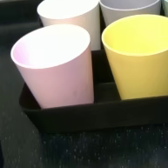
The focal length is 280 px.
which is deeper the tray at (110, 114) or the point at (112, 2)
Tell me briefly.
Looks like the point at (112, 2).
If you measured straight from the tray at (110, 114) to the point at (108, 96) with a ruler, what would you get? Tell me briefly.
Somewhere around 6.3 cm.
Which one is deeper in the image, the point at (161, 63) or the point at (149, 24)? Answer in a sentence.
The point at (149, 24) sits farther back.
What distance separates the point at (101, 74) from the camera? Tell me briefly.
About 35.0 cm.
depth check: the point at (117, 110) vs the point at (108, 96), which is farther
Answer in a sentence.
It would be the point at (108, 96).
How much distance separates the camera from the point at (98, 14)? Answer in a sentence.
That's 34.5 cm.
For the log: distance between the point at (117, 110) and the point at (149, 24)? Tell me briefly.
About 9.4 cm, straight-line.
